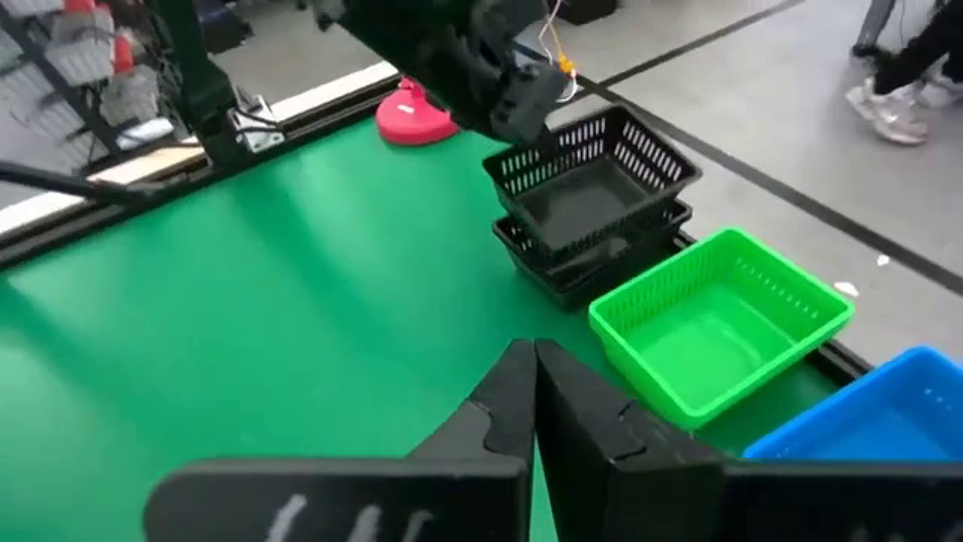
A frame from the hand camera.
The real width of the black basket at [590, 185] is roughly 15.4 cm.
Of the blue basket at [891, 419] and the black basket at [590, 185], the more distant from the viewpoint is the black basket.
